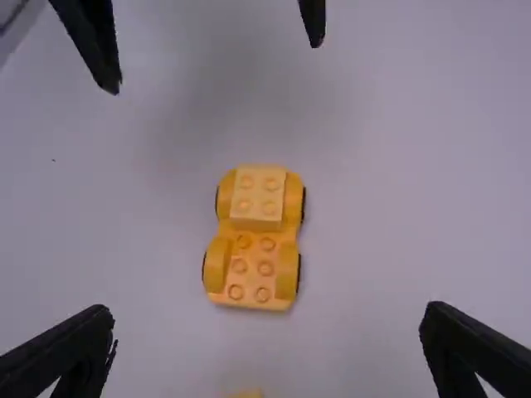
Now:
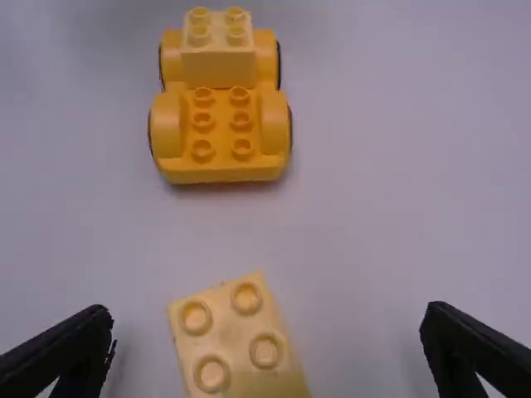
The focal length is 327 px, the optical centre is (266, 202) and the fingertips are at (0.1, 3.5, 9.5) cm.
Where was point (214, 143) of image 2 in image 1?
[244, 286]
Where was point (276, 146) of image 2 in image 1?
[285, 294]
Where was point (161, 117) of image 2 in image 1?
[211, 261]
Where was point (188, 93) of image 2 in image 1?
[233, 234]
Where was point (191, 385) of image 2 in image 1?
out of view
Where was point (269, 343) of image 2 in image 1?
out of view
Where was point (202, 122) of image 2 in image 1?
[238, 266]
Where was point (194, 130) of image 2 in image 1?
[233, 271]
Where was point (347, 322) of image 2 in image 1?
out of view
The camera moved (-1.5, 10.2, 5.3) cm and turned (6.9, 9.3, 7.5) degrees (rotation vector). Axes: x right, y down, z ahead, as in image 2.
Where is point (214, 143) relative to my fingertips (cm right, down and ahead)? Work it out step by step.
In image 1: (244, 286)
Lens distortion: small
Corrected for the turn = (244, 286) rotated by (-6.9, -9.3, -7.5) degrees = (202, 338)
Disparity in y = 338 − 143 = 195 px
Pixels from centre = 338 − 202 = 136 px
Depth = (focal length × move down − pixels from centre × move ahead) / disparity = (327 × 10.2 − 136 × 5.3) / 195 = (3335.4 − 720.8) / 195 = 2614.6 / 195 = 13.4 cm
Right of the camera = (x − centre x) × depth / focal length = (214 − 266) × 13.4 / 327 = -2.1 cm
Down from the camera = (y − centre y) × depth / focal length = (143 − 202) × 13.4 / 327 = -2.4 cm
Offset = (right, down, depth) − fingertips = (-2.1, -2.4, 13.4) − (0.1, 3.5, 9.5) = (-2.2, -5.9, 3.9) cm
Would closing now pinch that exact spot? no
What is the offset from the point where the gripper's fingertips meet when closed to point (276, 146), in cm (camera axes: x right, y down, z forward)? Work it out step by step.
In image 1: (285, 294)
Lens distortion: small
Corrected for the turn = (285, 294) rotated by (-6.9, -9.3, -7.5) degrees = (247, 338)
Disparity in y = 338 − 146 = 192 px
Pixels from centre = 338 − 202 = 136 px
Depth = (focal length × move down − pixels from centre × move ahead) / disparity = (327 × 10.2 − 136 × 5.3) / 192 = (3335.4 − 720.8) / 192 = 2614.6 / 192 = 13.6 cm
Right of the camera = (x − centre x) × depth / focal length = (276 − 266) × 13.6 / 327 = 0.4 cm
Down from the camera = (y − centre y) × depth / focal length = (146 − 202) × 13.6 / 327 = -2.3 cm
Offset = (right, down, depth) − fingertips = (0.4, -2.3, 13.6) − (0.1, 3.5, 9.5) = (0.3, -5.8, 4.1) cm
Would closing now pinch that exact spot? no
